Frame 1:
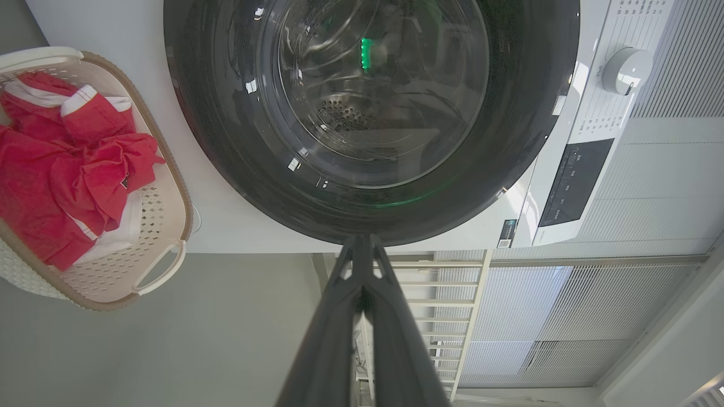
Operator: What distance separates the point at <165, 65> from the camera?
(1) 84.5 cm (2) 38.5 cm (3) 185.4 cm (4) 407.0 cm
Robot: 2
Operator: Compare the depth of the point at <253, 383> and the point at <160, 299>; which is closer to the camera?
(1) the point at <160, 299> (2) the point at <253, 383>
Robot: 1
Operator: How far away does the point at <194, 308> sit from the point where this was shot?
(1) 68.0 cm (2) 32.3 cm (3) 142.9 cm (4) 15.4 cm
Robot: 1
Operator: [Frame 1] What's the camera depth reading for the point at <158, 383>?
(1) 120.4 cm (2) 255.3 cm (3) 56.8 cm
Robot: 3
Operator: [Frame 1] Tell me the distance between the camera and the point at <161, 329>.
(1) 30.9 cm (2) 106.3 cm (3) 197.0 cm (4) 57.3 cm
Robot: 4
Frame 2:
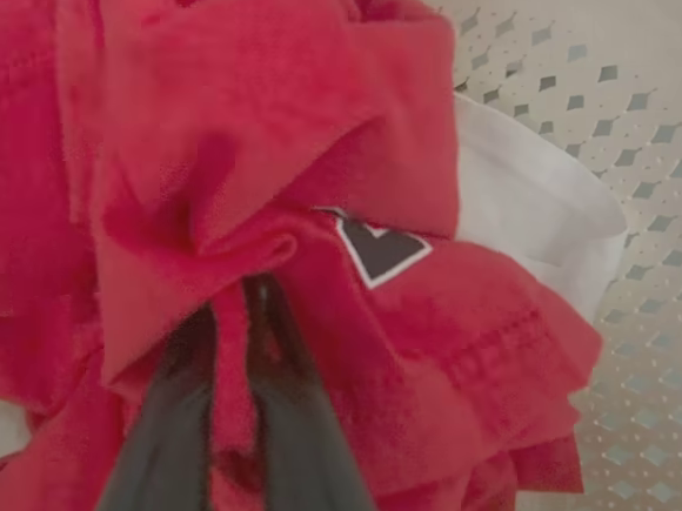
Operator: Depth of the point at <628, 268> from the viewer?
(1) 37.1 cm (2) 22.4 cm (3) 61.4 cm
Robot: 2
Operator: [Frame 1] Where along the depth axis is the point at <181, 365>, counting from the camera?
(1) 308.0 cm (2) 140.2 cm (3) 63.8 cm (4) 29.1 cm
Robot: 3
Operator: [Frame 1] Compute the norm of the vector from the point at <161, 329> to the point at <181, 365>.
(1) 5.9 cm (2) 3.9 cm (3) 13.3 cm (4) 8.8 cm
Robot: 3
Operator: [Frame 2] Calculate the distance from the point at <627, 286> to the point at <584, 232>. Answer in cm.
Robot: 2.9 cm.
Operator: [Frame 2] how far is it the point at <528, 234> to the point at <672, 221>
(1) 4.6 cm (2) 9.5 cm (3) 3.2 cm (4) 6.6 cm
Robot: 1
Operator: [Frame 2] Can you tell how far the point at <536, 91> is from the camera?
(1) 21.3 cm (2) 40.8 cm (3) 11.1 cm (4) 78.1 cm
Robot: 1
